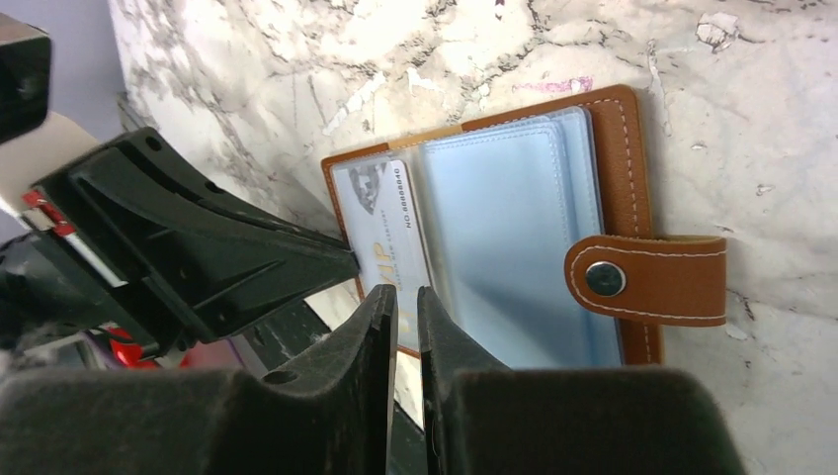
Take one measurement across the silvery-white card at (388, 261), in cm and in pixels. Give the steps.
Actual size ≈ 9.1 cm
Edges: (367, 160), (406, 347)
Size in pixels = √((406 - 367)² + (347 - 160)²) = 191 px
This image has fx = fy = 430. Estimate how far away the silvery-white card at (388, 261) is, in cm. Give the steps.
Depth = focal length · actual size / size in pixels = 430 · 9.1 / 191 = 20.5 cm
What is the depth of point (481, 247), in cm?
15.3
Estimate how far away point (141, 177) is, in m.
0.185
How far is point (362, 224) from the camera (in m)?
0.203
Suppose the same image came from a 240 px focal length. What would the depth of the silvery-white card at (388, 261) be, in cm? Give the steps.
Depth = focal length · actual size / size in pixels = 240 · 9.1 / 191 = 11.4 cm
